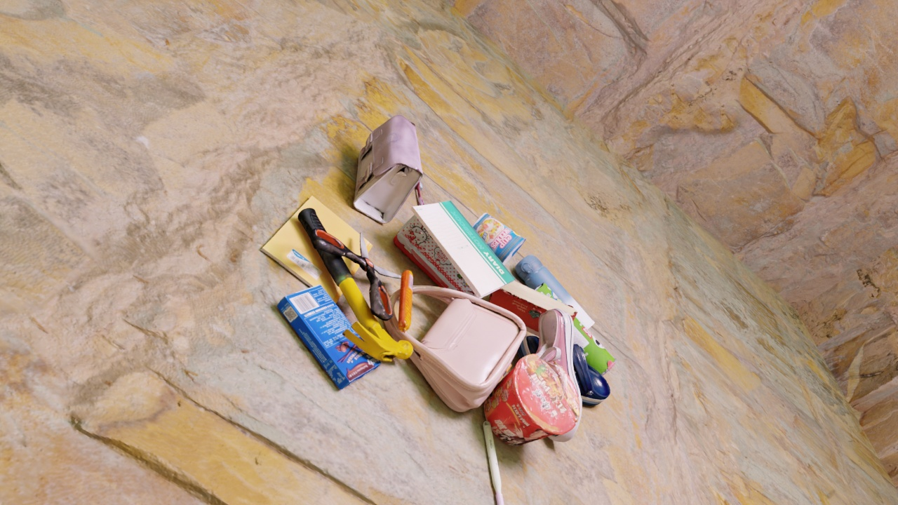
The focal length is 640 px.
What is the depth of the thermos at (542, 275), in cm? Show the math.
Opposite edges: (522, 258), (587, 328)
True span across the view ≈ 22.1 cm
Span in pixels = sqrt((587 - 522)^2 + (328 - 258)^2) = 96 px
Depth = focal length * true span / span in pixels = 640 * 22.1 / 96 = 147.3 cm
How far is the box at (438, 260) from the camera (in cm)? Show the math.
Opposite edges: (411, 217), (473, 294)
True span across the view ≈ 19.3 cm
Span in pixels = sqrt((473 - 411)^2 + (294 - 217)^2) = 99 px
Depth = focal length * true span / span in pixels = 640 * 19.3 / 99 = 124.8 cm
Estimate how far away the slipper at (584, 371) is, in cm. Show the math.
Opposite edges: (527, 335), (609, 396)
True span across the view ≈ 20.3 cm
Span in pixels = sqrt((609 - 527)^2 + (396 - 335)^2) = 102 px
Depth = focal length * true span / span in pixels = 640 * 20.3 / 102 = 127.4 cm
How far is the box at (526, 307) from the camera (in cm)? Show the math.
Opposite edges: (509, 283), (573, 314)
True span across the view ≈ 14.4 cm
Span in pixels = sqrt((573 - 509)^2 + (314 - 283)^2) = 71 px
Depth = focal length * true span / span in pixels = 640 * 14.4 / 71 = 129.8 cm
